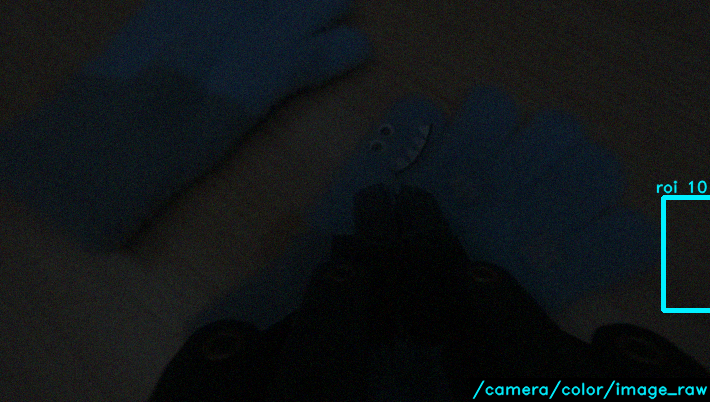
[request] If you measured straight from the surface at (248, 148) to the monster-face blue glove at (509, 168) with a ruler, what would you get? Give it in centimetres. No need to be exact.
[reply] The distance is about 8 cm.
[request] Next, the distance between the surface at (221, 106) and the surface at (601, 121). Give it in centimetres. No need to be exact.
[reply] approx 13 cm
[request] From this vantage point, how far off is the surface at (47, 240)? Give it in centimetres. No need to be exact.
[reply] About 11 cm.
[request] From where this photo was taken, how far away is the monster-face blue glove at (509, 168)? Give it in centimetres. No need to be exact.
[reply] The monster-face blue glove at (509, 168) sits about 10 cm away.
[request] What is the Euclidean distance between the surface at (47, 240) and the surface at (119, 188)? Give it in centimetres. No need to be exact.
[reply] That's roughly 3 cm.
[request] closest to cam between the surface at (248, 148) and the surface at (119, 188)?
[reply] The surface at (119, 188) is in front.
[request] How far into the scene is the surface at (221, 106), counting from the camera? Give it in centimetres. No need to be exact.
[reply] Estimated at 12 cm.
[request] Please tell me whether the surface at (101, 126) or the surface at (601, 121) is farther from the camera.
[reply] That would be the surface at (601, 121).
